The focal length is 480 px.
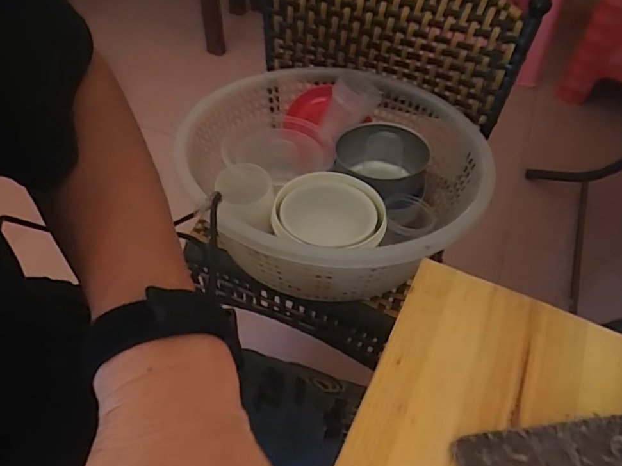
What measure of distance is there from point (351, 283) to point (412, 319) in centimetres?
17.7

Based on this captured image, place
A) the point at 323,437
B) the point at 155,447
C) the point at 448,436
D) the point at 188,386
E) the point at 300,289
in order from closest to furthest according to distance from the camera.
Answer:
1. the point at 155,447
2. the point at 188,386
3. the point at 448,436
4. the point at 323,437
5. the point at 300,289

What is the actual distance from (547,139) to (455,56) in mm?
1008

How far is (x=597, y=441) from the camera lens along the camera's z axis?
0.27 m

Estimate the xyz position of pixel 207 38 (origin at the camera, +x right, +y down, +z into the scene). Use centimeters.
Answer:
(-36.2, -68.3, 168.6)

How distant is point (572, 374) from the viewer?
0.31m

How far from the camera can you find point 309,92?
687 millimetres

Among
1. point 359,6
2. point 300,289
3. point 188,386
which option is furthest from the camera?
point 359,6

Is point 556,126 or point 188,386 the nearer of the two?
point 188,386

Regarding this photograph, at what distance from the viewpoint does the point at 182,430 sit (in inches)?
7.11

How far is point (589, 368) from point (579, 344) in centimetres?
1.8

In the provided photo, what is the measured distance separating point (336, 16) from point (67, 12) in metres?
0.45

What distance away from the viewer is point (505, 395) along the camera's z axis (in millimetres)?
300

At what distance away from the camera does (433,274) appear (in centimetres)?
35.5

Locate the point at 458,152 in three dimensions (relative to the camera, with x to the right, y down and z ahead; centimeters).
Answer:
(21.2, -11.6, 68.9)

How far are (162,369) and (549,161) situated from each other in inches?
61.48

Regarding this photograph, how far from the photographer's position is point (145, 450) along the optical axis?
172 millimetres

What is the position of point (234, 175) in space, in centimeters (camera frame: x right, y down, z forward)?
(-9.3, -7.0, 58.2)

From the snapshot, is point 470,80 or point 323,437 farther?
point 470,80

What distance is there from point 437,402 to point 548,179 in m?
1.05

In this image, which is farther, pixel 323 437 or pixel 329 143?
pixel 329 143

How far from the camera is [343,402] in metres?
0.40

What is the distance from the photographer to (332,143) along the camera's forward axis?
2.171 ft
